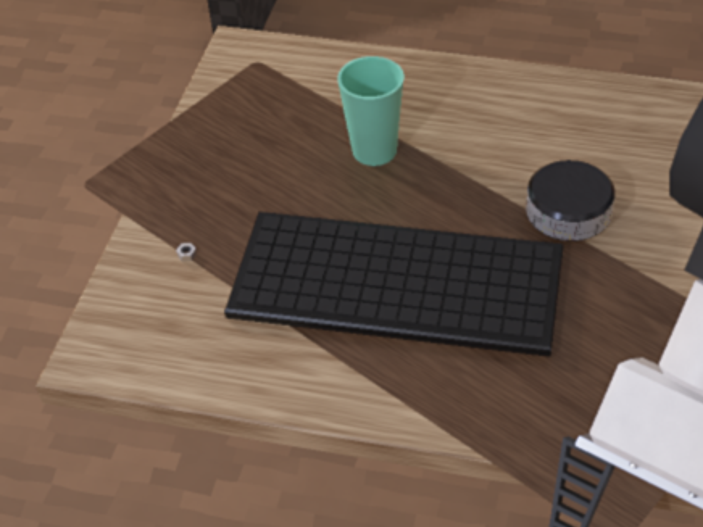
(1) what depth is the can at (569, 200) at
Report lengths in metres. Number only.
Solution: 1.193
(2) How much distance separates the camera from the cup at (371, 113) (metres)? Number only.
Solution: 1.227
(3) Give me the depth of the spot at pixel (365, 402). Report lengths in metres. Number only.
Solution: 1.092
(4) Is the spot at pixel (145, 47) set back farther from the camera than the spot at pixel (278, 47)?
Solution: yes
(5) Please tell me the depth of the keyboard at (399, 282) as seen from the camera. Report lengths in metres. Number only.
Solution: 1.159
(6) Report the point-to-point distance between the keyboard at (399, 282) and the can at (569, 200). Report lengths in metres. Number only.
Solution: 0.187
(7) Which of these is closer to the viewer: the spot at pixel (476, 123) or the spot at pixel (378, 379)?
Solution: spot at pixel (378, 379)
